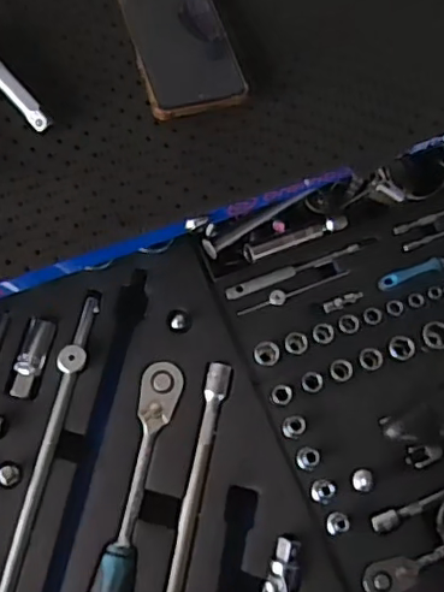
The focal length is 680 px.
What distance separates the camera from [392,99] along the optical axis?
56.1 centimetres

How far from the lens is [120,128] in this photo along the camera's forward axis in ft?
1.744

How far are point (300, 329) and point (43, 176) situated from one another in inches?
9.49

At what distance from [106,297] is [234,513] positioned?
19.8cm

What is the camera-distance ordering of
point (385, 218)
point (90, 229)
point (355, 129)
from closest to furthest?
point (90, 229) < point (355, 129) < point (385, 218)

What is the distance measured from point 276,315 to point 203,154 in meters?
0.148

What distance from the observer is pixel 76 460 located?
0.518 meters

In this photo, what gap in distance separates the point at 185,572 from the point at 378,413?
0.622 ft

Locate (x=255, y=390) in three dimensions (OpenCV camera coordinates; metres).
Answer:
(0.026, 0.075, 0.548)

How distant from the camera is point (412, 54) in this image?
0.579 m

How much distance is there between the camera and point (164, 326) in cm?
56.1

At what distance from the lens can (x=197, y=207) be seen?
51.5 centimetres

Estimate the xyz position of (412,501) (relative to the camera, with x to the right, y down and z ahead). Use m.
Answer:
(0.141, 0.153, 0.529)

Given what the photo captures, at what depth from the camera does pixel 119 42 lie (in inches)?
21.92

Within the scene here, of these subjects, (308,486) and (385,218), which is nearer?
(308,486)

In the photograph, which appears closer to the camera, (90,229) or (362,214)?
(90,229)

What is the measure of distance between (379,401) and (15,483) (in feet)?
0.947

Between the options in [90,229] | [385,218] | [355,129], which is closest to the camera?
[90,229]

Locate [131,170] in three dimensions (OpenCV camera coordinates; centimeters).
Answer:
(-7.0, -9.8, 51.9)

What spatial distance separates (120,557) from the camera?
0.496 meters

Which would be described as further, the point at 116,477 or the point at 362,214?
the point at 362,214

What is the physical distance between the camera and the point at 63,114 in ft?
1.730

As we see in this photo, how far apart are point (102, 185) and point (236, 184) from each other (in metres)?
0.104
